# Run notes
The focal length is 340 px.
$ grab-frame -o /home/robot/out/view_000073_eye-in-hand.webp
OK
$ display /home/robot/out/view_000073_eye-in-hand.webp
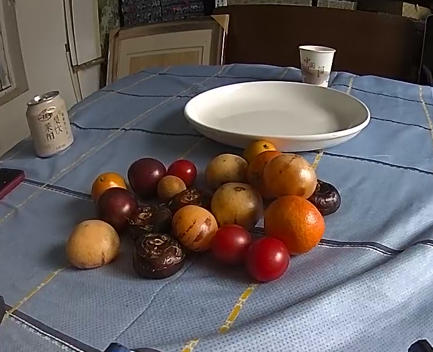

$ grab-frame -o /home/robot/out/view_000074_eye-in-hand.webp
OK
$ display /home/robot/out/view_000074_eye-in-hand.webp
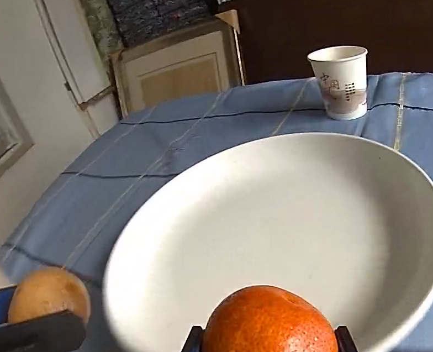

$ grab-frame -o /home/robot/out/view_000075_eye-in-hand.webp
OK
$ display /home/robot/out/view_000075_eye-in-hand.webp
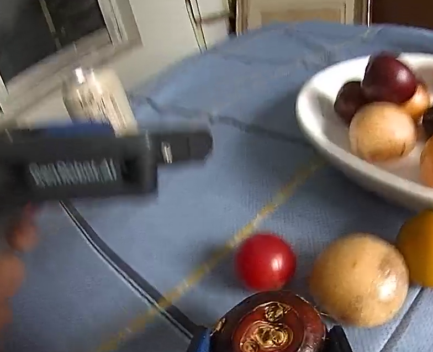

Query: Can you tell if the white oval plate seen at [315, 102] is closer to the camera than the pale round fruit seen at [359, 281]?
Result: no
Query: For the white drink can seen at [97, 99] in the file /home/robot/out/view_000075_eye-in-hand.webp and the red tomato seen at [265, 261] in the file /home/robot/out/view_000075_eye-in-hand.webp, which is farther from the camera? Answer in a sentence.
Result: Comparing the white drink can seen at [97, 99] in the file /home/robot/out/view_000075_eye-in-hand.webp with the red tomato seen at [265, 261] in the file /home/robot/out/view_000075_eye-in-hand.webp, the object at greater depth is the white drink can.
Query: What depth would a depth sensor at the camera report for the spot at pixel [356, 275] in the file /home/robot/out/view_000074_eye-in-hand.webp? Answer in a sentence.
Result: The camera's distance to the spot at pixel [356, 275] in the file /home/robot/out/view_000074_eye-in-hand.webp comes out to 21.0 centimetres.
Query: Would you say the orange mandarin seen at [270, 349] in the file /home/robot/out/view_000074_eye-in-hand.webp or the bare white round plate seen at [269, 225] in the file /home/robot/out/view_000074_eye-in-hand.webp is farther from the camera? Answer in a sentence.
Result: Ranking the orange mandarin seen at [270, 349] in the file /home/robot/out/view_000074_eye-in-hand.webp and the bare white round plate seen at [269, 225] in the file /home/robot/out/view_000074_eye-in-hand.webp by depth, the farther comes out as the bare white round plate.
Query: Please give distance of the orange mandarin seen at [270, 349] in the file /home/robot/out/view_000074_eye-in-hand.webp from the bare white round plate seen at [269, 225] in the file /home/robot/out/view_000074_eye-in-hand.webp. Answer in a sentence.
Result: Measured in 3D, the distance from the orange mandarin seen at [270, 349] in the file /home/robot/out/view_000074_eye-in-hand.webp to the bare white round plate seen at [269, 225] in the file /home/robot/out/view_000074_eye-in-hand.webp is 19.8 centimetres.
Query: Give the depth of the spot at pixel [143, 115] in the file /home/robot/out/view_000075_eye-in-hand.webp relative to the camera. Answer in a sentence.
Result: By my estimate, the spot at pixel [143, 115] in the file /home/robot/out/view_000075_eye-in-hand.webp is 42.0 centimetres from the camera.
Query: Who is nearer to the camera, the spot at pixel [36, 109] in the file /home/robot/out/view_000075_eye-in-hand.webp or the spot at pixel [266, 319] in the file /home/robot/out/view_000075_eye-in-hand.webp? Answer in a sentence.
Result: Of the spot at pixel [36, 109] in the file /home/robot/out/view_000075_eye-in-hand.webp and the spot at pixel [266, 319] in the file /home/robot/out/view_000075_eye-in-hand.webp, the one in front from the camera's view is the spot at pixel [266, 319] in the file /home/robot/out/view_000075_eye-in-hand.webp.
